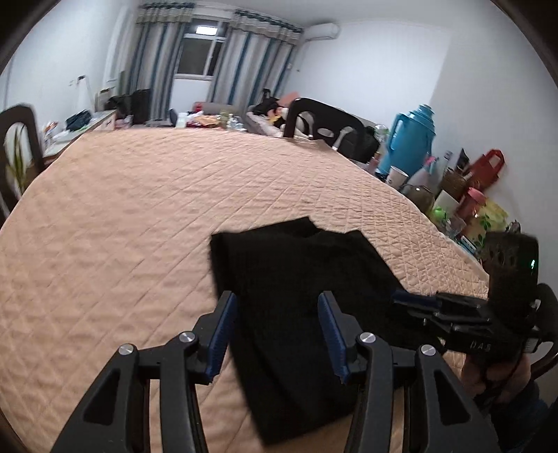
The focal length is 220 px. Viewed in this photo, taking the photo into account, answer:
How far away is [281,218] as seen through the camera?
303 millimetres

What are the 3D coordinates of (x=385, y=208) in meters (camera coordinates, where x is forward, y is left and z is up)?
(0.474, -0.270, 0.077)

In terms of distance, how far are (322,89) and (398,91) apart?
138.0 centimetres

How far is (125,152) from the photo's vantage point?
1.117 feet

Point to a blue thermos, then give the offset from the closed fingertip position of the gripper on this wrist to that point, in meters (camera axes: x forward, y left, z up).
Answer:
[412,139], offset (0.485, -0.508, 0.411)

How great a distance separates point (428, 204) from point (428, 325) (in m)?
0.610

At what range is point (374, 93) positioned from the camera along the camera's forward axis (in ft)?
6.764

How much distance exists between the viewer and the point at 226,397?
0.118 meters

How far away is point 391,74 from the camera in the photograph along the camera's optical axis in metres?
1.782

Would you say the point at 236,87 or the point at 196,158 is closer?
the point at 196,158

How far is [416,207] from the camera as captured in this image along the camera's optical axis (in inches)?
19.52

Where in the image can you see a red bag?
(484, 167)

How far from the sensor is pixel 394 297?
15.9 cm

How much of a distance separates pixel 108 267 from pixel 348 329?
0.689ft

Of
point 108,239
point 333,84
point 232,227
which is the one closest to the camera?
point 108,239

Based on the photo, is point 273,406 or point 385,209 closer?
point 273,406

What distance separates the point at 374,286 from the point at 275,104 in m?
3.508

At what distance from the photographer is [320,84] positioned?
9.217 feet

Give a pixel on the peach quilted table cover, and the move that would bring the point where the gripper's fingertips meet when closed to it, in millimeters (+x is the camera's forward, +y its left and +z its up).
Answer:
(139,216), offset (94, 167, 64)

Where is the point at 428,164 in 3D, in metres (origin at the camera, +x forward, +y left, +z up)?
(0.588, -0.546, 0.269)
